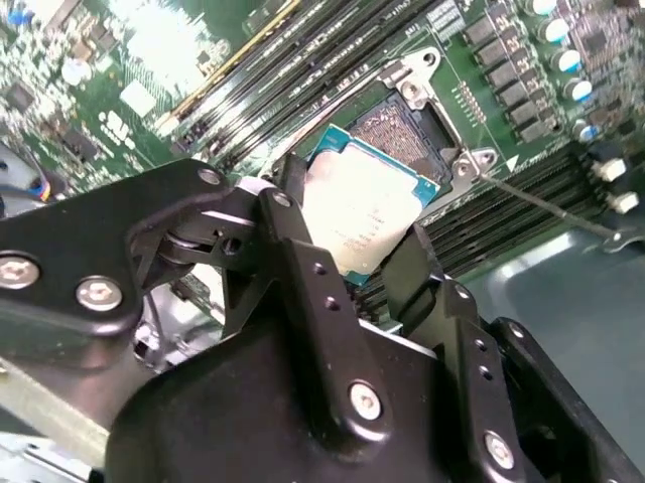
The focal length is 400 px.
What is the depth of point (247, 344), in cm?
6.9
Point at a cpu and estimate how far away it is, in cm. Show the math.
Position in the image: (368, 211)
Edge pixels: (305, 176), (402, 238)
Size in the image = √((402 - 305)² + (238 - 176)²) = 115 px
Physical size ≈ 4.3 cm
Distance = focal length · physical size / size in the image = 400 · 4.3 / 115 = 15.0 cm
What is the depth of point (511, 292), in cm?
21.3
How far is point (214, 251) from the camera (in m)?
0.107
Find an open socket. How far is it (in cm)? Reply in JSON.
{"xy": [408, 121], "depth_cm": 18.2}
